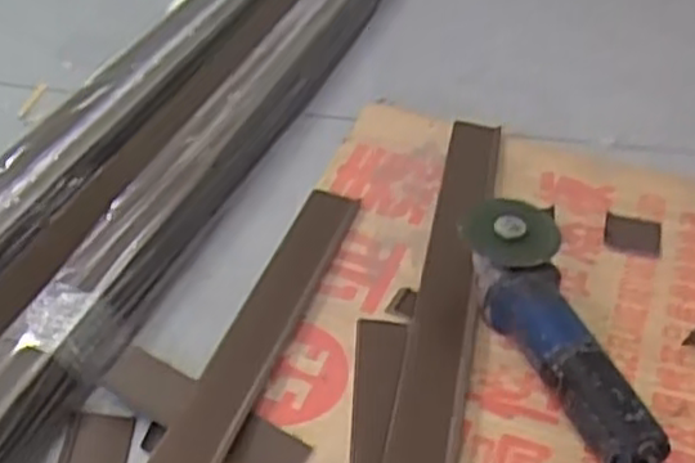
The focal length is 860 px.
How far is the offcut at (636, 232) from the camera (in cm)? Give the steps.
Edges: (604, 229), (661, 241)
Real span ≈ 6.4 cm
Span in the image = √((661 - 604)² + (241 - 229)²) = 58 px
Distance from the camera = focal length × real span / span in the image = 860 × 6.4 / 58 = 94.9 cm
